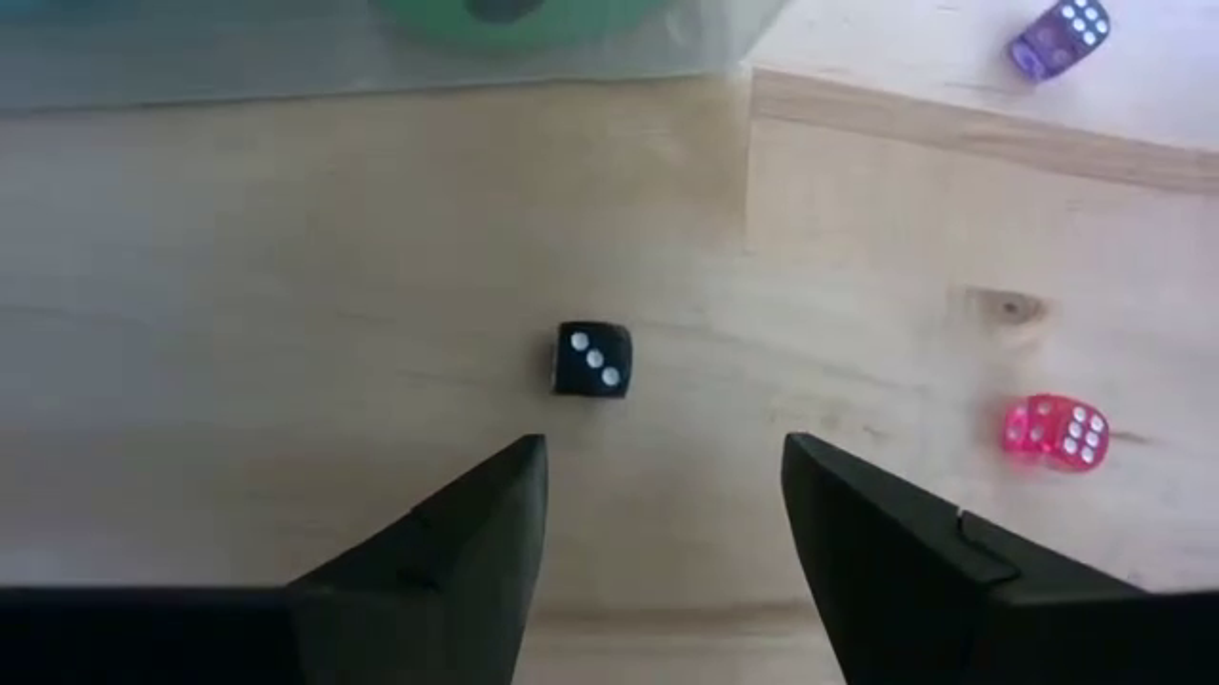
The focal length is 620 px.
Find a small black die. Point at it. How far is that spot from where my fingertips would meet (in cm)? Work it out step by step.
Where the fingertips would meet: pixel (672, 456), depth ≈ 11.0 cm
Small black die: pixel (595, 351), depth ≈ 11.4 cm
Forward = object depth - fingertip depth = 11.4 - 11.0 = 0.4 cm
Right of the fingertips ≈ -1.4 cm
Down from the fingertips ≈ -1.9 cm
Total distance = sqrt(forward^2 + right^2 + down^2) = sqrt(0.4^2 + (-1.4)^2 + (-1.9)^2) = 2.4 cm
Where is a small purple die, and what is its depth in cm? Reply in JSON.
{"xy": [1069, 31], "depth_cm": 14.1}
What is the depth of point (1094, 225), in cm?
14.8
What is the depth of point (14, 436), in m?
0.10
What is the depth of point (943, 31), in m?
0.15
